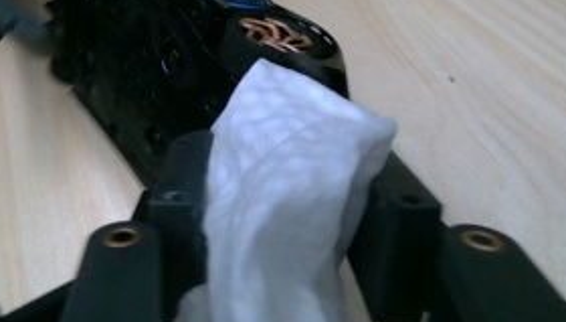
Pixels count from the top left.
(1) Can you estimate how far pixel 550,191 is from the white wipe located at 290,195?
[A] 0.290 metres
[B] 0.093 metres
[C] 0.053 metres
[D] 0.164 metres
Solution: [B] 0.093 metres
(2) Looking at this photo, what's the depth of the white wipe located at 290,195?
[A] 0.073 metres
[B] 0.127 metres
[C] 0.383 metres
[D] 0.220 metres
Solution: [A] 0.073 metres
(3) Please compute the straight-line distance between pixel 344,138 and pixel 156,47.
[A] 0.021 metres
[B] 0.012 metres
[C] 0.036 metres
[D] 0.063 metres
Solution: [D] 0.063 metres
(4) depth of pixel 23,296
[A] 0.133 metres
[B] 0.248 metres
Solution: [A] 0.133 metres
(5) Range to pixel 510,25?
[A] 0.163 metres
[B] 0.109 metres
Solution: [A] 0.163 metres
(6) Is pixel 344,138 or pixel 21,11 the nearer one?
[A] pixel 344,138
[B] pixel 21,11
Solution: [A] pixel 344,138
